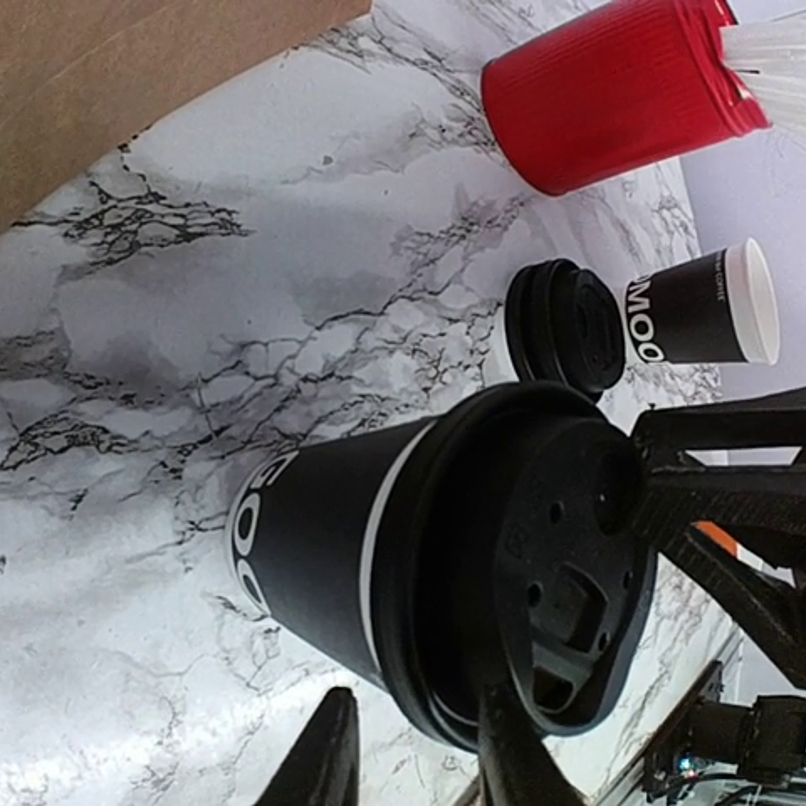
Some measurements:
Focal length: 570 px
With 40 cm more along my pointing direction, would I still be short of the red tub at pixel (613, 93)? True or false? False
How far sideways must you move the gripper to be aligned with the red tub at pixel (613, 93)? Right by 10.7 cm
